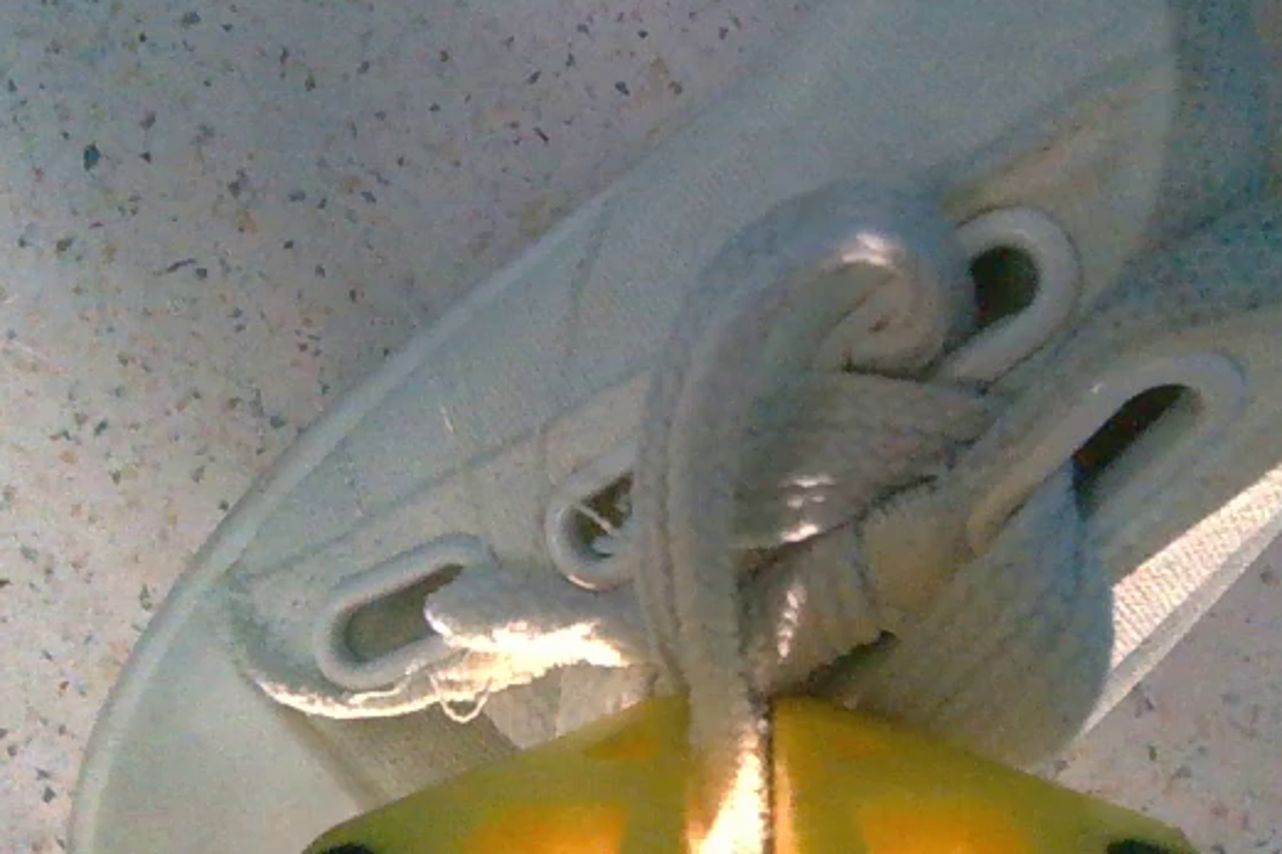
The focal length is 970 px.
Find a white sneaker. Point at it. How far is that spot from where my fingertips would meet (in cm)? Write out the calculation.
Where the fingertips would meet: pixel (736, 744), depth ≈ 9.3 cm
White sneaker: pixel (995, 500), depth ≈ 7.2 cm
Forward = object depth − fingertip depth = 7.2 − 9.3 = -2.1 cm
Right of the fingertips ≈ 1.9 cm
Down from the fingertips ≈ -2.6 cm
Straight-line distance = √(forward² + right² + down²) = √((-2.1)² + 1.9² + (-2.6)²) = 3.8 cm
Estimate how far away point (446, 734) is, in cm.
10.5
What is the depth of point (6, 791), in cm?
16.2
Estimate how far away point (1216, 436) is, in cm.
6.9
